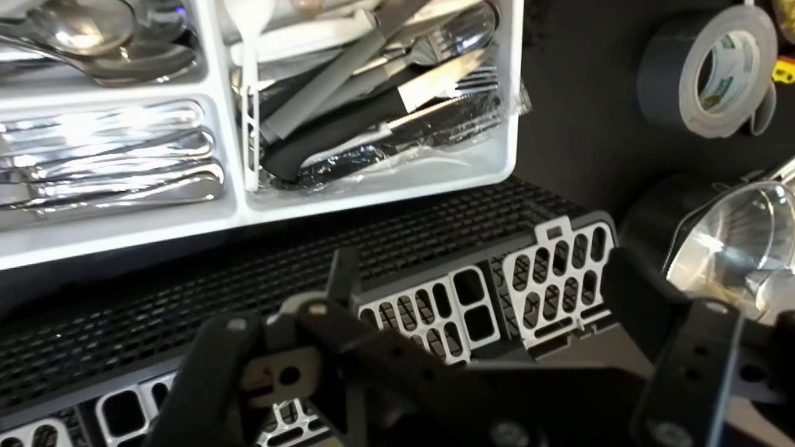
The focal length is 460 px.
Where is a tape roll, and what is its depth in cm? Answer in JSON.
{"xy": [677, 69], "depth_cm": 41.0}
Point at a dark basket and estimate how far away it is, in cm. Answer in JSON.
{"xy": [404, 242], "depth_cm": 34.1}
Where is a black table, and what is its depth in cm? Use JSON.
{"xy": [571, 136], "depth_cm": 44.7}
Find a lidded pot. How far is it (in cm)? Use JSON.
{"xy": [739, 242], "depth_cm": 50.8}
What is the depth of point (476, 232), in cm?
33.2
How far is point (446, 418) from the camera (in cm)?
7.5
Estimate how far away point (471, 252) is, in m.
0.30
